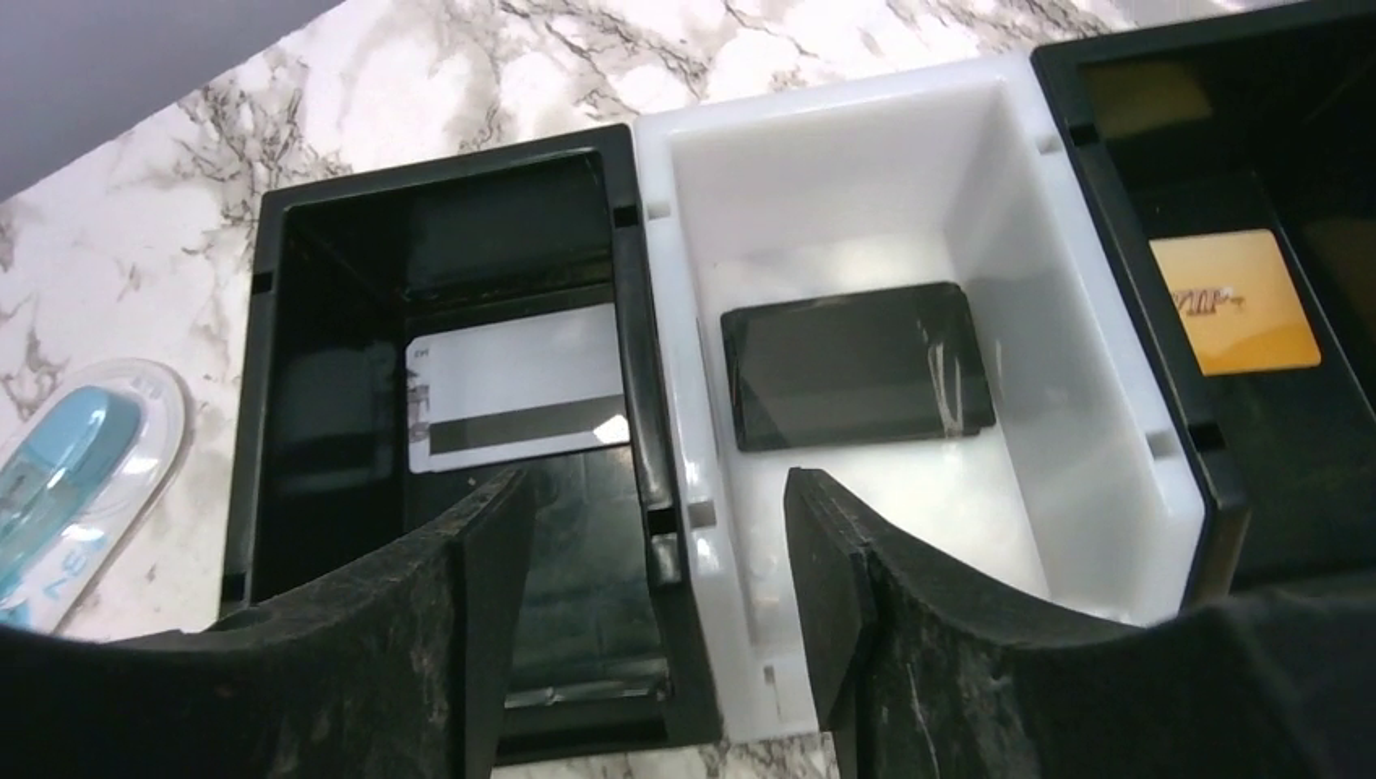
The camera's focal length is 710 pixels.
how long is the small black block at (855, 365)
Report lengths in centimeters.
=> 9.0
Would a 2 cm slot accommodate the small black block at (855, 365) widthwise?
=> No.
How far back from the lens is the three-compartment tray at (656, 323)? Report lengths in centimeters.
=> 19.1
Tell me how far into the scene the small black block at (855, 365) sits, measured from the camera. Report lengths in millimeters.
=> 258
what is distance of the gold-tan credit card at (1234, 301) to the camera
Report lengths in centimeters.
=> 25.3
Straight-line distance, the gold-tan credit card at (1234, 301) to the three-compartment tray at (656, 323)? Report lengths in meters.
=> 0.216
